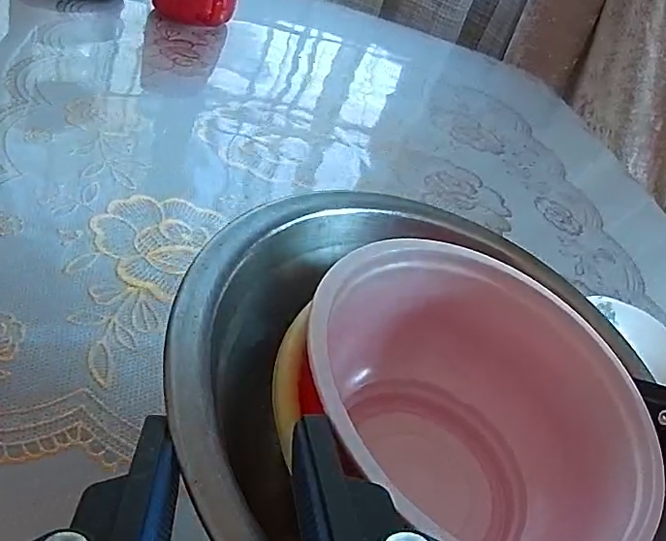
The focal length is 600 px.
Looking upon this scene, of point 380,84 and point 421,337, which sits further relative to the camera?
point 380,84

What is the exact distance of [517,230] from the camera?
19.16 inches

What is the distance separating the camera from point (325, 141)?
47.4 cm

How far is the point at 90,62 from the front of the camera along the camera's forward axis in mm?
441

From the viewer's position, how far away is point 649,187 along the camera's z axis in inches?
42.11

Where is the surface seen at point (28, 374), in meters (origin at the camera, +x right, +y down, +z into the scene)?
(-0.125, 0.044, 0.221)

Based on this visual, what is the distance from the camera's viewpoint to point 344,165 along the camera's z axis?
0.46m

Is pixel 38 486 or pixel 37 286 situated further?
pixel 37 286

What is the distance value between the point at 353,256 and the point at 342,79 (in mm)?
478

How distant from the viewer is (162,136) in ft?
1.29

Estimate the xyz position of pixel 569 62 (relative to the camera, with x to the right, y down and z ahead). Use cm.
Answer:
(48.8, -41.1, 108.5)

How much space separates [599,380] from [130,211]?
0.26 m

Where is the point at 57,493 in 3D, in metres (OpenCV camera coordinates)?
(-0.098, 0.082, 0.190)

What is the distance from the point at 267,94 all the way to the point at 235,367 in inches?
15.99

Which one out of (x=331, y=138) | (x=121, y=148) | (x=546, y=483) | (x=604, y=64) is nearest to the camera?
(x=546, y=483)

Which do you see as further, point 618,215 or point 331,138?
point 618,215

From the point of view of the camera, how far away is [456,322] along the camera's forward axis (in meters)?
0.19

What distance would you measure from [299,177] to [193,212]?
9.8 centimetres

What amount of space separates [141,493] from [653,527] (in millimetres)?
129

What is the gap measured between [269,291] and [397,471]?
6.9cm

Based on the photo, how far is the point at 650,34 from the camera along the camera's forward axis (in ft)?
3.01

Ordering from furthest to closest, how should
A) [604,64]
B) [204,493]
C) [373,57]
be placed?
[604,64] > [373,57] > [204,493]

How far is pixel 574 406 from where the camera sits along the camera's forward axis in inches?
7.05
